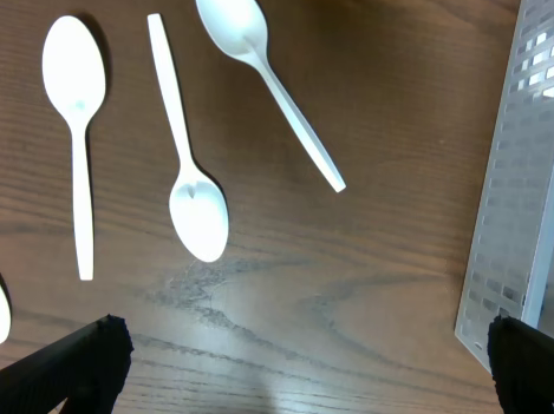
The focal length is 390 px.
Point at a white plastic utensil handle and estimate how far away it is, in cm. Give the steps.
Pixel: (80, 173)
Edges: (80, 124), (85, 279)
Apparent size = √((85 − 80)² + (279 − 124)²) = 155 px
Actual size ≈ 10.4 cm
Distance from the camera = focal length × actual size / apparent size = 390 × 10.4 / 155 = 26.2 cm
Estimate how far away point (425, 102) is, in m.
0.276
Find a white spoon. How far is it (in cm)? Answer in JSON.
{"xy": [229, 12], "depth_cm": 25.2}
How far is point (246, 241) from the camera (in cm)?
26.8
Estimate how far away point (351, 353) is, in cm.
28.2
